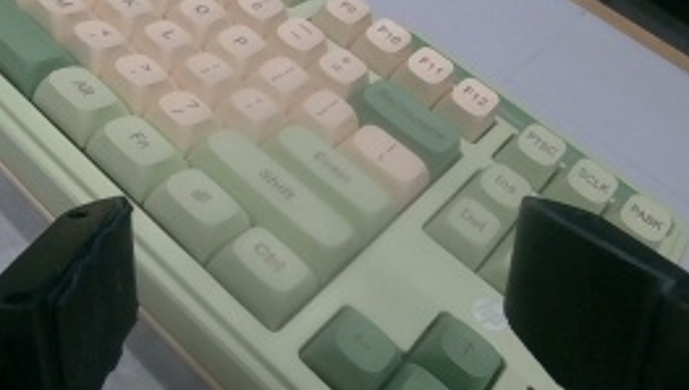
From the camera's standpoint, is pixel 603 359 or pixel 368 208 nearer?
pixel 603 359

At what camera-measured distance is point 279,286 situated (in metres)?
0.131

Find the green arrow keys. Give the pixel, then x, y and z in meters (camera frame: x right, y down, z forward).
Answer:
[428,386], at (0.018, 0.042, 0.128)

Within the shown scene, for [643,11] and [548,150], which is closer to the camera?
[548,150]

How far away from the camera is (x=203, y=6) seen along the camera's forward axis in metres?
0.191

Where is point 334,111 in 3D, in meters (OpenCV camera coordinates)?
(-0.004, -0.026, 0.178)

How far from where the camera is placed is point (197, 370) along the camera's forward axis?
0.134 m

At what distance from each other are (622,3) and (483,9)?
1392 mm

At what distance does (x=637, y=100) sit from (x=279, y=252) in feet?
0.919

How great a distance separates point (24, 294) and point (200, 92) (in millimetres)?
114

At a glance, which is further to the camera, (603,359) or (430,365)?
(430,365)

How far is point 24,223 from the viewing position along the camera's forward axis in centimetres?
14.7

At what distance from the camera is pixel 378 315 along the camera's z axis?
143 millimetres

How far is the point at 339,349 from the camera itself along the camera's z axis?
125 mm

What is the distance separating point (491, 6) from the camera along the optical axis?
0.360m

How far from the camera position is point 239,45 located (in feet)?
0.605

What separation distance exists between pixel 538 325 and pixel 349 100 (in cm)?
11.3

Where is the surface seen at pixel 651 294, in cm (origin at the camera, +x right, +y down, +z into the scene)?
(3.7, 1.2, 7.3)
